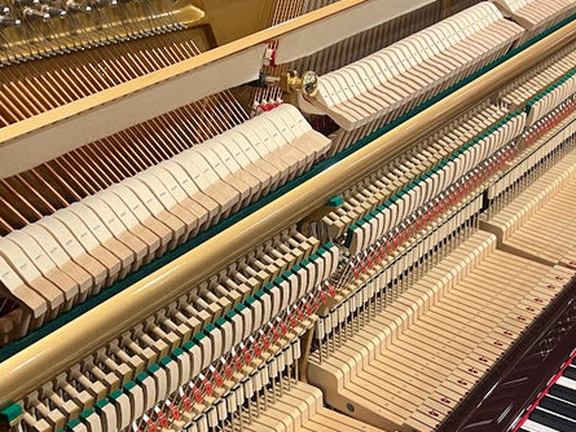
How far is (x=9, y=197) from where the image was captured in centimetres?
120

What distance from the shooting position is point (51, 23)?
1215 millimetres

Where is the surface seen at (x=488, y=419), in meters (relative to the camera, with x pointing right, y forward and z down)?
(0.35, 1.57, 0.36)

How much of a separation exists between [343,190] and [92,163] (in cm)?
51

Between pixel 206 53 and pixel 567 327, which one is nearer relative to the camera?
pixel 206 53

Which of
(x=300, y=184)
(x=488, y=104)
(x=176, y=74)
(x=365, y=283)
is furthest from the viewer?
(x=488, y=104)

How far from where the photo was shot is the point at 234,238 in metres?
1.32

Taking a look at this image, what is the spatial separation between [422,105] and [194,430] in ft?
2.70

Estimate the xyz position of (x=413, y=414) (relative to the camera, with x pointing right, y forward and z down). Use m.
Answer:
(0.23, 1.66, 0.37)

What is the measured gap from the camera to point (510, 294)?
205 cm

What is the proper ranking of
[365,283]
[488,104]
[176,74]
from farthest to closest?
[488,104] > [365,283] > [176,74]

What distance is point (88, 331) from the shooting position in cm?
111

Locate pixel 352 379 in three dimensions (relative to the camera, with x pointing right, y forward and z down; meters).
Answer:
(0.12, 1.71, 0.32)

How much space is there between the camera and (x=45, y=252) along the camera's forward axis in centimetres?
109

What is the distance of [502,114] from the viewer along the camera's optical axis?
2.15 metres

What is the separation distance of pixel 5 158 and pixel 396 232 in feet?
3.25

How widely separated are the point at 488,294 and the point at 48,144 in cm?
127

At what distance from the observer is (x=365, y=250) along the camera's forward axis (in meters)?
1.73

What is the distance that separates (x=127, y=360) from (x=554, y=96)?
1525 millimetres

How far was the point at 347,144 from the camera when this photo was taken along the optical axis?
5.41 ft

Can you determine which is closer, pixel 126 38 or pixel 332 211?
pixel 126 38

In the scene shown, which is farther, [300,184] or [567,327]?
[567,327]

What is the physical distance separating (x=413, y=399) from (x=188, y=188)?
69 centimetres
